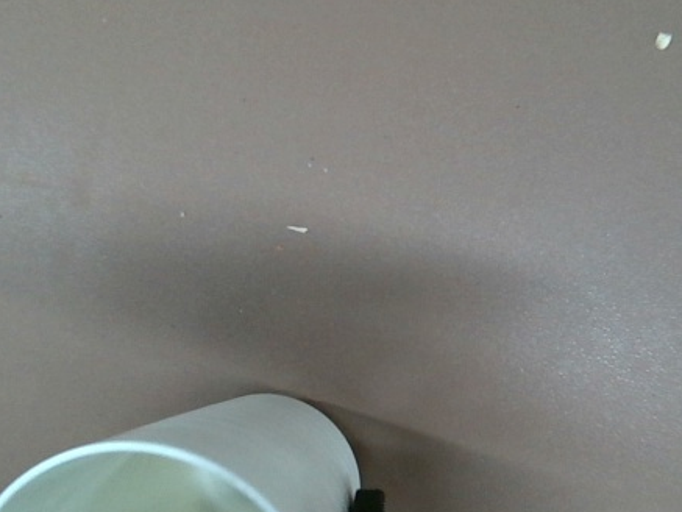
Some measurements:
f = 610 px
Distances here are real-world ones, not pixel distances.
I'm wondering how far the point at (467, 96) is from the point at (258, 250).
Around 8.2 cm.
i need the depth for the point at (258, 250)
Around 19.6 cm.
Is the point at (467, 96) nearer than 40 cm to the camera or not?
Yep.
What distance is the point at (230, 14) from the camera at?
Around 20.5 cm.
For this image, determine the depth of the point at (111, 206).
Around 20.6 cm.
